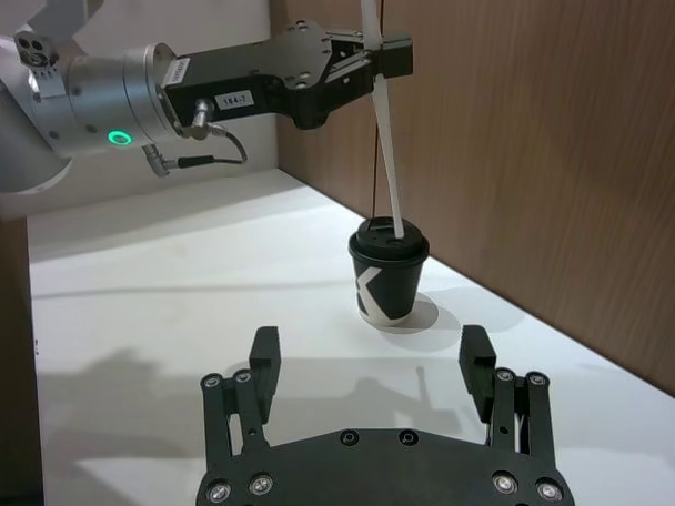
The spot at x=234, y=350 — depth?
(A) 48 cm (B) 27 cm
A
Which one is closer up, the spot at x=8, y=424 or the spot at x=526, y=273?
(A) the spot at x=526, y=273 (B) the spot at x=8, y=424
A
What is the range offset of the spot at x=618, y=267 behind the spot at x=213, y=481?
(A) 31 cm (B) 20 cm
A
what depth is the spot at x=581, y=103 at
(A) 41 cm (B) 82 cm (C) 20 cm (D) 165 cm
A
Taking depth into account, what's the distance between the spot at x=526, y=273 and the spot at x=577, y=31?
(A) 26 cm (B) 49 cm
A
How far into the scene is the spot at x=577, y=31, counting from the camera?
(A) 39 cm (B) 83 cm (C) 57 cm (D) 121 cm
A
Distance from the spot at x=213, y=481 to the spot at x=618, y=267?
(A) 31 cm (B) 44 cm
B
